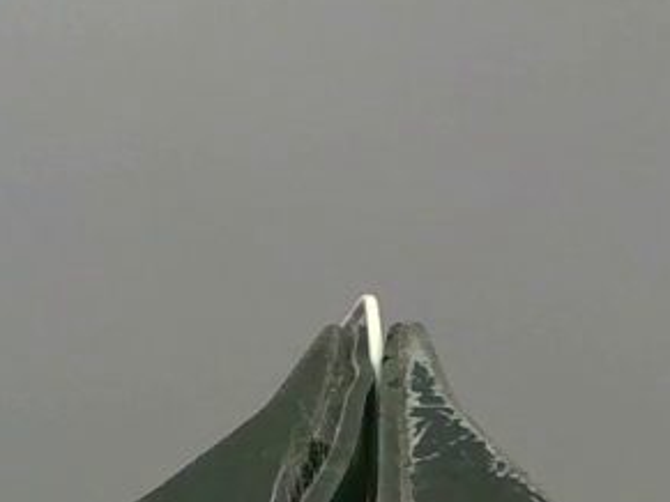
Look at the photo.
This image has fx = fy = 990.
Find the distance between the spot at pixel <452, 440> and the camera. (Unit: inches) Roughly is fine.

~4 in.

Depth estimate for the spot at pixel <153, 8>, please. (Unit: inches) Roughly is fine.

~22 in.

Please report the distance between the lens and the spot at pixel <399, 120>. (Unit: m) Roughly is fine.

~0.61 m.

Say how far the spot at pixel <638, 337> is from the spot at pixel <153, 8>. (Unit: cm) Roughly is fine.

~39 cm.

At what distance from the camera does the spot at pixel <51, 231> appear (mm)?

~590 mm.

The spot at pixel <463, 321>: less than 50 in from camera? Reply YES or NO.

YES.

